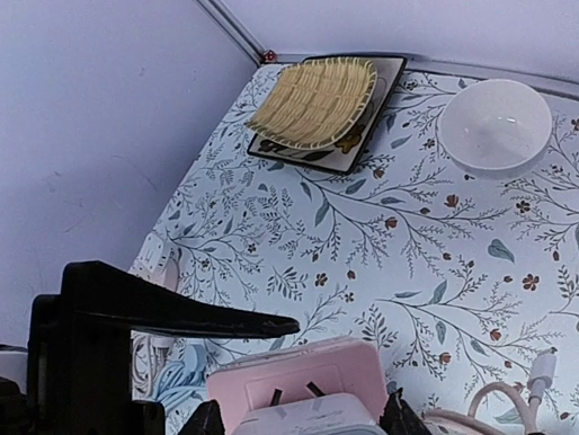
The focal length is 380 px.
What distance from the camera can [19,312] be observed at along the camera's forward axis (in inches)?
24.44

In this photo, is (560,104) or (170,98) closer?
(560,104)

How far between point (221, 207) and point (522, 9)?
1.690 ft

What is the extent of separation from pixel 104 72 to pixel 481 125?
0.616 meters

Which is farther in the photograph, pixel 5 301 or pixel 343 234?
pixel 5 301

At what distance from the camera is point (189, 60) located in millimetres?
713

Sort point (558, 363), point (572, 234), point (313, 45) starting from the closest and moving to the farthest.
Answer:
point (558, 363), point (572, 234), point (313, 45)

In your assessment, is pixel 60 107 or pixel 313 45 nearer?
pixel 60 107

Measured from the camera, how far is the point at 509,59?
1.369ft

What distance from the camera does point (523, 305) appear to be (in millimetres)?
306

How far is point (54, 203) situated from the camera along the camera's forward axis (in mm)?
622

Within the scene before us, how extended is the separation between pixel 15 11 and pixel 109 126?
0.283 m

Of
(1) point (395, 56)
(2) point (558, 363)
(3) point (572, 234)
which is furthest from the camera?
(1) point (395, 56)

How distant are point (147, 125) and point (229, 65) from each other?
22.1 centimetres

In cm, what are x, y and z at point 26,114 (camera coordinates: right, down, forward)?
(-45.2, -17.8, 53.9)

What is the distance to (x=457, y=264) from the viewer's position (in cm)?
36.3

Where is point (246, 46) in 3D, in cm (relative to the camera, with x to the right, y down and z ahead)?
(-9.5, -36.8, 77.2)

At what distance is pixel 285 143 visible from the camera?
524mm

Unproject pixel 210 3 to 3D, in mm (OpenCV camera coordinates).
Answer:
(-160, -425, 675)

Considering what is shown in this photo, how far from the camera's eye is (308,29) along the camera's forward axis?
0.634 meters

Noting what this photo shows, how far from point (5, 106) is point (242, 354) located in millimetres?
555

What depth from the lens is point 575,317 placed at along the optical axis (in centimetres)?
27.2

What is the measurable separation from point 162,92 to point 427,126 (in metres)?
0.505
